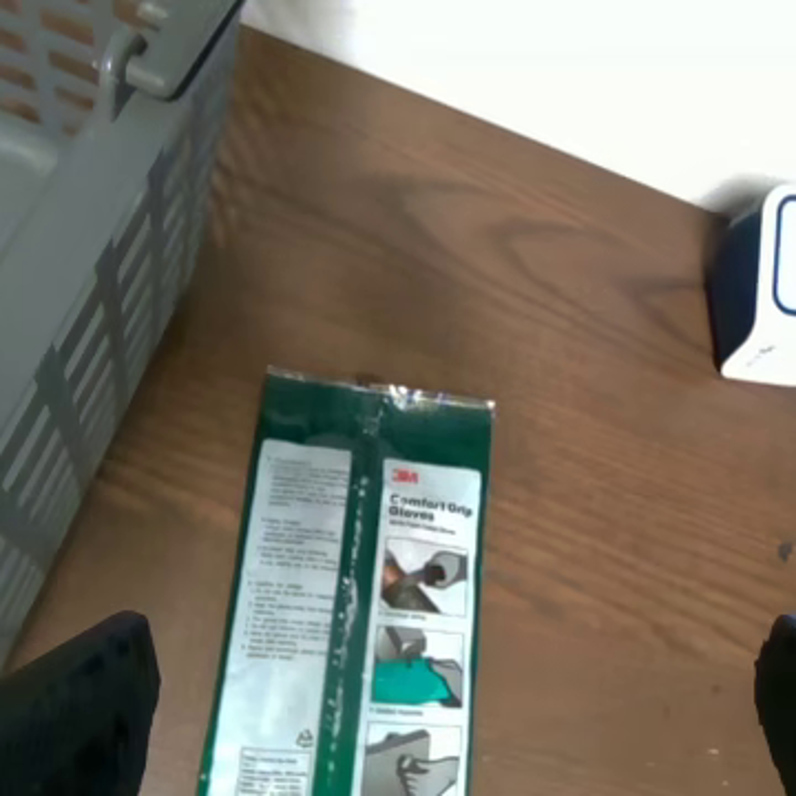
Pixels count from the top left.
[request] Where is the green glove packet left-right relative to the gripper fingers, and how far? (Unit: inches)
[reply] 1.8 in to the left.
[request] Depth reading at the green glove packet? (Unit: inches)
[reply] Roughly 15.9 in.
